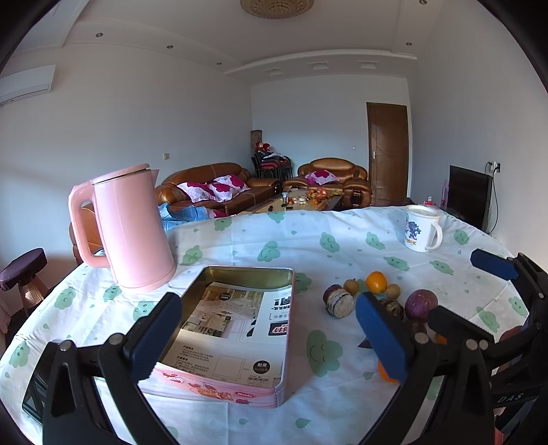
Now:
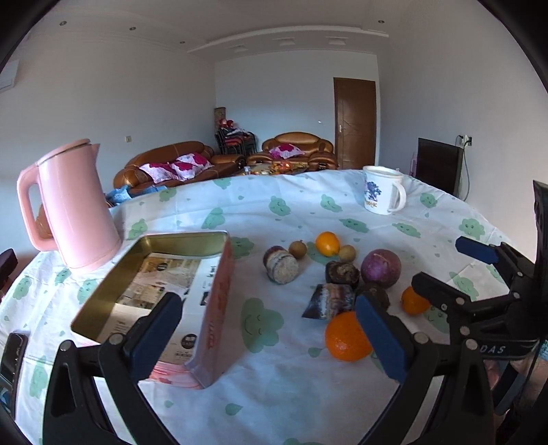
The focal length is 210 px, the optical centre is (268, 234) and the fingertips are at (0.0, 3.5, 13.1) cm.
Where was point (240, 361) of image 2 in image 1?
[308, 384]
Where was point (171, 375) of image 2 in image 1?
[254, 397]
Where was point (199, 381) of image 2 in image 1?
[277, 401]
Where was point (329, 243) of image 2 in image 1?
[378, 282]
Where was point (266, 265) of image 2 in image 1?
[326, 301]
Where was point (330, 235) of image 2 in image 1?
[379, 274]
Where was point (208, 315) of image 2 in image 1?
[288, 346]
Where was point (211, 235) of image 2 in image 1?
[275, 271]
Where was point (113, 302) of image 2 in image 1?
[179, 328]
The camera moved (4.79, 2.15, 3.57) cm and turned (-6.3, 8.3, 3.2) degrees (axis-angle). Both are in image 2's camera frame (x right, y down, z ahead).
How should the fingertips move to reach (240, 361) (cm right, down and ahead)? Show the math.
Match in image 1: (308, 384)
Lens distortion: too large to triangulate
Estimated depth ≈ 16.1 cm
Right of the camera ≈ -2.5 cm
Down from the camera ≈ 11.4 cm
From the fingertips = (right, down, depth) − fingertips = (-2.5, 11.4, 16.1) − (0.0, 3.5, 13.1) = (-2.5, 7.9, 3.0) cm
Would closing now pinch that exact spot? no
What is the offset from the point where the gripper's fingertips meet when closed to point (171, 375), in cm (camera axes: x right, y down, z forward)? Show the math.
Match in image 1: (254, 397)
Lens distortion: too large to triangulate
Estimated depth ≈ 12.0 cm
Right of the camera ≈ -7.4 cm
Down from the camera ≈ 10.7 cm
From the fingertips = (right, down, depth) − fingertips = (-7.4, 10.7, 12.0) − (0.0, 3.5, 13.1) = (-7.4, 7.2, -1.1) cm
Would closing now pinch that exact spot? no
